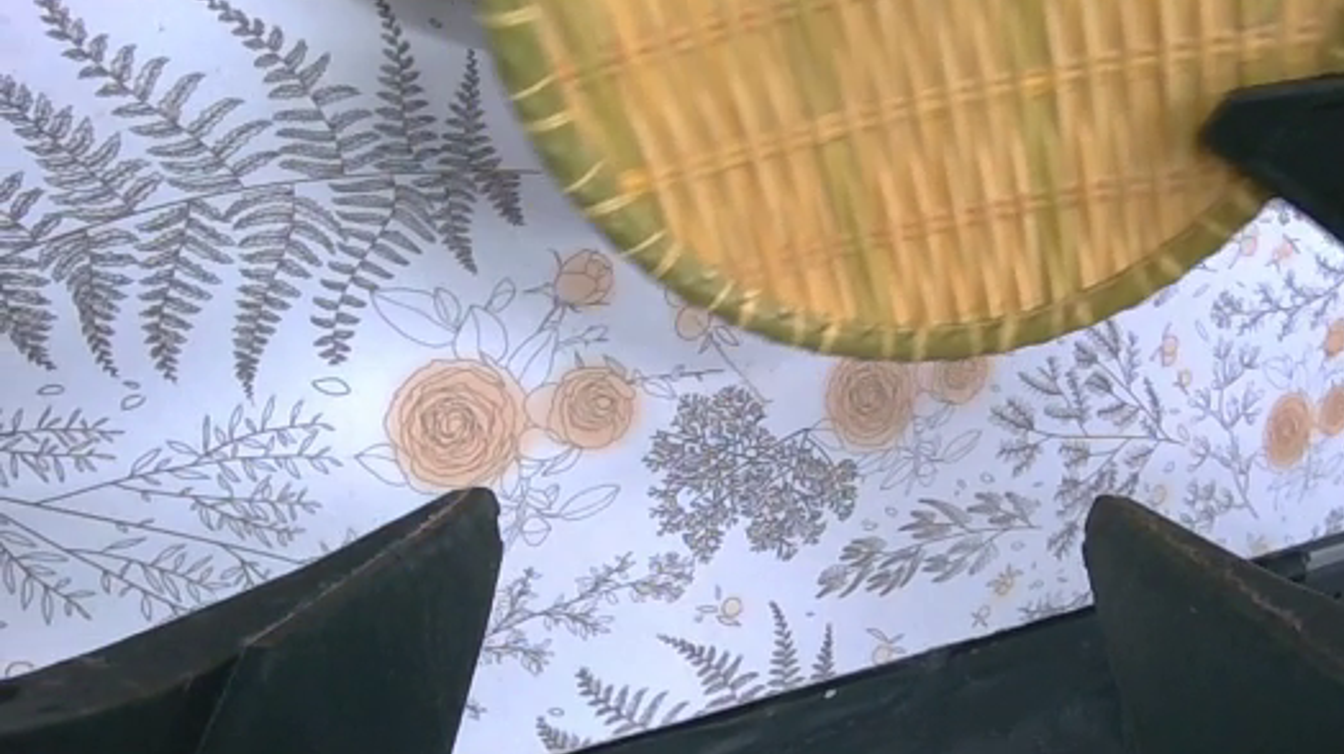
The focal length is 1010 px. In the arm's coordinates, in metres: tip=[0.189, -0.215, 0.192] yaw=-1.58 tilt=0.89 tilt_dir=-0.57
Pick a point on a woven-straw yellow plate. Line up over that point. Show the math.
Woven-straw yellow plate: at (868, 47)
Spot straight below the gripper: (468, 378)
Offset right in the image ≈ 0.050 m
Offset up in the image ≈ 0.079 m
Image right, in the arm's axes = (cos(yaw), sin(yaw)) = (cos(-1.58), sin(-1.58)) = (-0.009, -1.000)
Image up, in the arm's axes = (-sin(yaw), cos(yaw)) = (1.000, -0.009)
Move = offset right * image right + offset up * image up = 0.050 * (-0.009, -1.000) + 0.079 * (1.000, -0.009) = (0.079, -0.051) m
Target = tip + move = (0.189, -0.215) + (0.079, -0.051) = (0.268, -0.266) m
Distance to move = sqrt(0.079^2 + (-0.051)^2) = 0.094 m
Lined up to begin with (within 0.02 m)? 0.094 >= 0.02, so no
